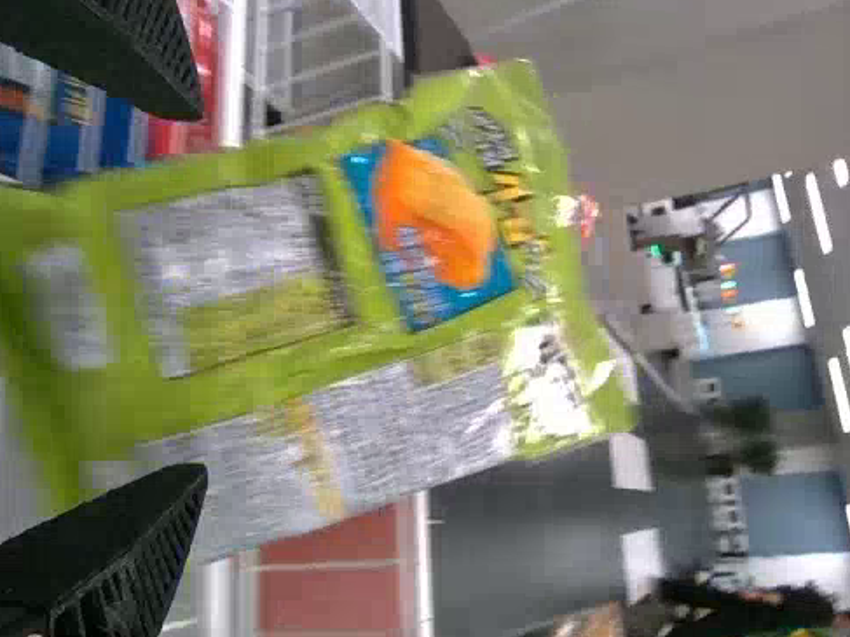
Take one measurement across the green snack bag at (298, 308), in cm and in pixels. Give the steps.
True span ≈ 19.3 cm
Edge pixels: (11, 384), (575, 236)
Apparent span = sqrt((575 - 11)^2 + (384 - 236)^2) = 583 px
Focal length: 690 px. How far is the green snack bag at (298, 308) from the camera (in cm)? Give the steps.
Distance from the camera = focal length * true span / apparent span = 690 * 19.3 / 583 = 22.8 cm
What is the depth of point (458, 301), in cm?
22.4
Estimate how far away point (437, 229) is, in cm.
22.5
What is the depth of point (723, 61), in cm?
166.5
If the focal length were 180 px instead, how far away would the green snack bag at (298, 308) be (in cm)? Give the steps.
Distance from the camera = focal length * true span / apparent span = 180 * 19.3 / 583 = 6.0 cm
